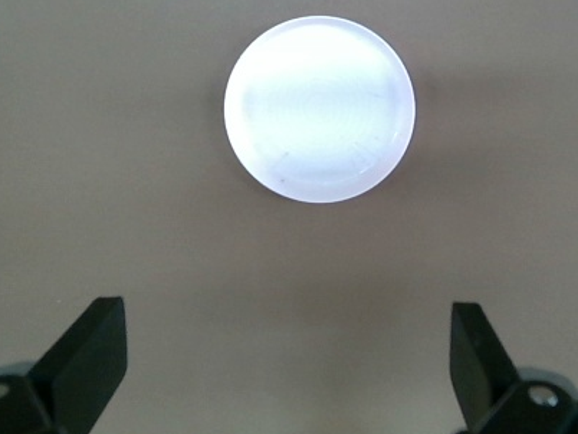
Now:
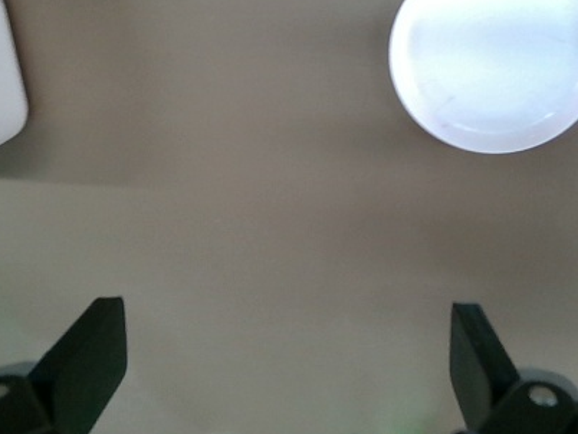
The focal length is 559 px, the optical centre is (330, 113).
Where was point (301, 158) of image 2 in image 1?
[144, 226]
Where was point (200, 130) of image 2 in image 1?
[35, 206]
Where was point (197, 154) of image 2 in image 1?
[32, 232]
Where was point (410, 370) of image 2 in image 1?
[272, 429]
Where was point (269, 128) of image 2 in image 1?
[110, 198]
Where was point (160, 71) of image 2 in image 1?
out of view
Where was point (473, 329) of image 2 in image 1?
on the gripper
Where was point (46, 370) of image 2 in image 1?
on the gripper
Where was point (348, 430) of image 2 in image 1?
out of view
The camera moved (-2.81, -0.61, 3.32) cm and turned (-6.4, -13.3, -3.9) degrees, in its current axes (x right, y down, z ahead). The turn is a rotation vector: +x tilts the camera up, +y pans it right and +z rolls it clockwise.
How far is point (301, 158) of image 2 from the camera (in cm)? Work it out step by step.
Match in image 1: (144, 226)
Lens distortion: small
With the camera's turn undone = (144, 226) rotated by (6.4, 13.3, 3.9) degrees = (277, 150)
Disparity in x = 277 - 301 = -24 px
Pixels from centre = 277 - 330 = -53 px
Depth = (focal length * move right - pixels from centre * move ahead) / disparity = (559 * (-2.81) - (-53) * 3.32) / (-24) = (-1570.79 - (-175.96)) / (-24) = -1394.83 / (-24) = 58.1 cm
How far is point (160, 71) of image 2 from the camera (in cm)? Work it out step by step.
Match in image 1: out of view, so can't triangulate
Depth: about 59.3 cm
